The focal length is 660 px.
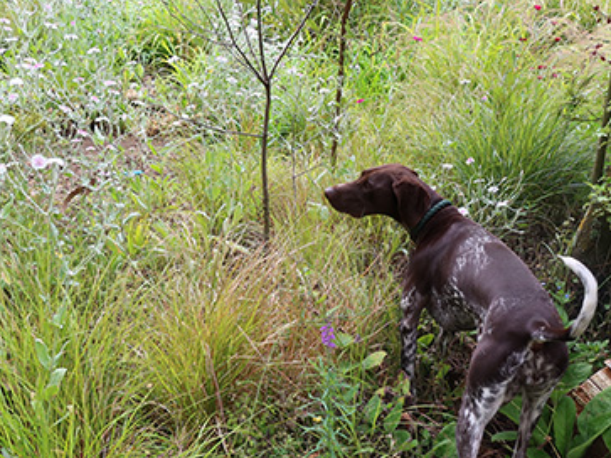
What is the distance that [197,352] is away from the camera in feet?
8.58

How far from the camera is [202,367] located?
8.56ft

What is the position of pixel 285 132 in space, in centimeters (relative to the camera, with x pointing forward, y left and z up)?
(501, 15, 73)

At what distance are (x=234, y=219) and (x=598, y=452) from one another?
6.73 ft

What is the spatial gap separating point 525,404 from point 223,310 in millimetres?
1240

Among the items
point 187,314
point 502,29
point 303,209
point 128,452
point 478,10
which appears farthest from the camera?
point 478,10

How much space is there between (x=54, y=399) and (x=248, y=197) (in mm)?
1865

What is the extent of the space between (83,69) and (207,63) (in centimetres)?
94

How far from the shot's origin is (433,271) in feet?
8.98

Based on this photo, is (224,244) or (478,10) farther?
(478,10)

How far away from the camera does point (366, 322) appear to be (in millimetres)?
3057

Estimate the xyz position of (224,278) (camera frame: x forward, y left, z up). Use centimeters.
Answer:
(305, 37, -23)

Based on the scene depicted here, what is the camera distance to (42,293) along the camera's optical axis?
2.76 meters

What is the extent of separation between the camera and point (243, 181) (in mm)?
3954

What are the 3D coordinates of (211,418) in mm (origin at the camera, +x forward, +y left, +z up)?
(2650, 382, -768)

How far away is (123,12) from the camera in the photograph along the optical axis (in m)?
6.26

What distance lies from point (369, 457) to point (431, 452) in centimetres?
24

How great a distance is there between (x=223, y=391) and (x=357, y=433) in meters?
0.57

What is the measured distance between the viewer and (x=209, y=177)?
396 cm

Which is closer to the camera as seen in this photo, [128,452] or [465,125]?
[128,452]

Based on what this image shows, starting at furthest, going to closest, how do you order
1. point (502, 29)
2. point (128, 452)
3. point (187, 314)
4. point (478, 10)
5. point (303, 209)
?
point (478, 10) → point (502, 29) → point (303, 209) → point (187, 314) → point (128, 452)

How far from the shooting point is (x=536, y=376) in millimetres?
2224

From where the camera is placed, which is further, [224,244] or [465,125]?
[465,125]
